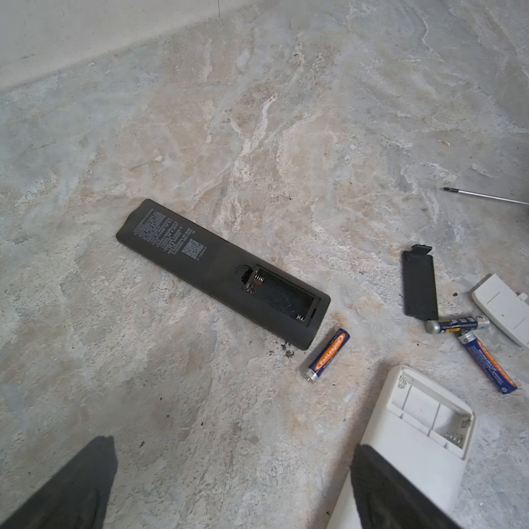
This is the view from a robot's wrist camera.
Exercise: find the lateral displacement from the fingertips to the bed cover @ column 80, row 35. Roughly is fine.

I can't spot any bed cover.

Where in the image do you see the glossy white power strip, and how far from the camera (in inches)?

I can't see the glossy white power strip here.

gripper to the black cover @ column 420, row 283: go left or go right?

Right

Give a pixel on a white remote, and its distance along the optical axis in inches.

column 420, row 435, 7in

